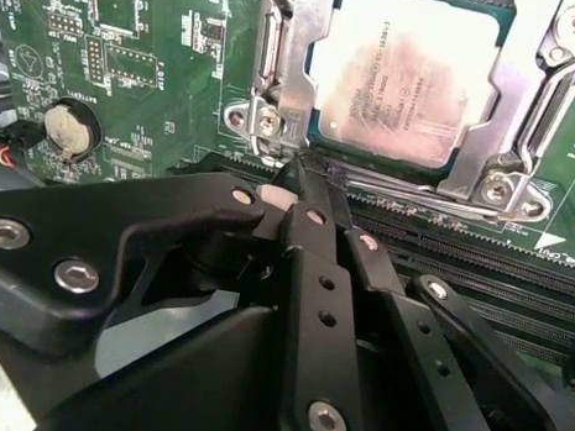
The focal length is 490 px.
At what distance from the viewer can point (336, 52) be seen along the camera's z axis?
0.130m

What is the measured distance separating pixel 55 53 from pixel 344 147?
109mm

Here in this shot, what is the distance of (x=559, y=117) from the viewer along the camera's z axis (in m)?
0.124

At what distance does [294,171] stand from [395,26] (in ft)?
0.164

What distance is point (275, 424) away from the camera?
2.43 inches

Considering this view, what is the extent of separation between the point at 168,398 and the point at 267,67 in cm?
10.2

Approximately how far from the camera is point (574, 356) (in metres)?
0.159

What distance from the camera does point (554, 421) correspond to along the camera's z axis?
0.088m

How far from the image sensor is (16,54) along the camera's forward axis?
0.581 feet

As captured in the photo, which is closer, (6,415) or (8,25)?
(6,415)

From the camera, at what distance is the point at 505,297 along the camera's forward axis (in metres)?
0.159

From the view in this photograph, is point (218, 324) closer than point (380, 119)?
Yes

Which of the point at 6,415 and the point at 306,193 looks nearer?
the point at 6,415

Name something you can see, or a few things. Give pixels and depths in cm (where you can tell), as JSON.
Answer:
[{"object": "thin wire lever", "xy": [271, 48]}, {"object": "cpu cover", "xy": [298, 15], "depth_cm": 12.9}, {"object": "coin battery", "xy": [72, 127], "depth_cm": 17.9}]

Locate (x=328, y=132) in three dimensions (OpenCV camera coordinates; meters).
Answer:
(0.012, -0.024, 0.144)

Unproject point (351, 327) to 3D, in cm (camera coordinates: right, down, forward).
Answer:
(1.1, 1.9, 8.3)

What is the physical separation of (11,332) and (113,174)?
0.136 meters

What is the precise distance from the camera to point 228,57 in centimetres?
15.0
